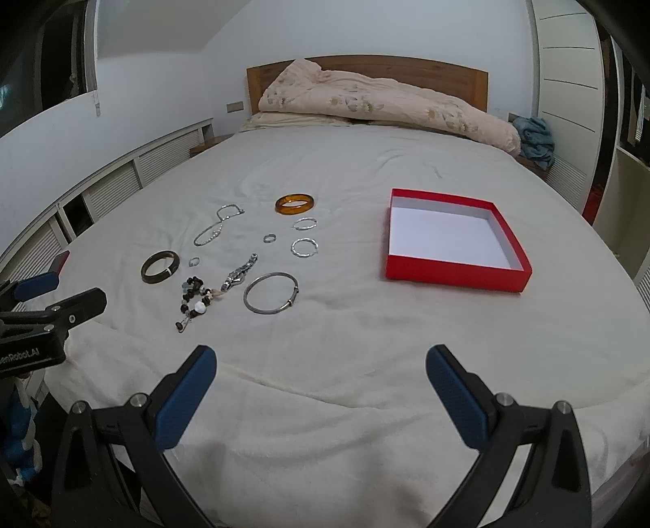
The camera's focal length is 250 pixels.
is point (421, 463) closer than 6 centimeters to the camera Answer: Nope
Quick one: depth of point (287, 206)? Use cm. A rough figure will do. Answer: 44 centimeters
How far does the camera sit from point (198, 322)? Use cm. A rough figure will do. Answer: 27 centimeters
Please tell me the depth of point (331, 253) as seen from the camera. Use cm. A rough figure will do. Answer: 35 centimeters
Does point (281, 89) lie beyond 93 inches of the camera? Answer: Nope
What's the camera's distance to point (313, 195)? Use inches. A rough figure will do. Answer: 20 inches
